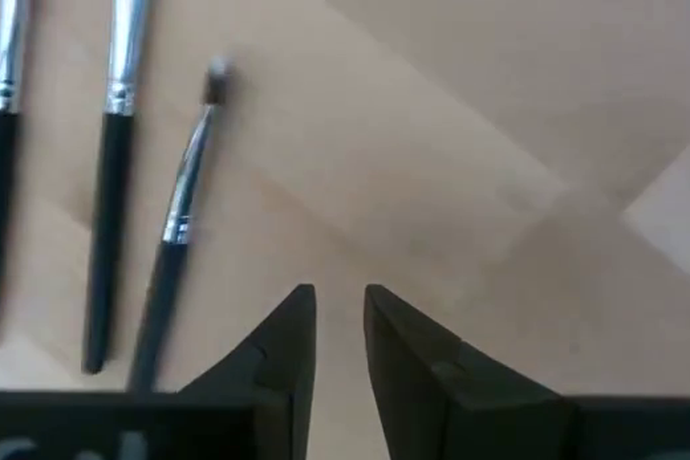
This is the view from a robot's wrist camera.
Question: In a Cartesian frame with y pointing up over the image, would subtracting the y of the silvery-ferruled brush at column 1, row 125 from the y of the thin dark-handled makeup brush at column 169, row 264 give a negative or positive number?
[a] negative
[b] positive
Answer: a

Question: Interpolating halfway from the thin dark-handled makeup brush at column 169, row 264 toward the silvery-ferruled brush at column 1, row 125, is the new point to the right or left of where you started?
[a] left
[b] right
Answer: a

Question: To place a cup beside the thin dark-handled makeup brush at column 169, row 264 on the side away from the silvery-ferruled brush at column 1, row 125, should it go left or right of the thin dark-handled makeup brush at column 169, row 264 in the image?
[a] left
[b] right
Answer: b

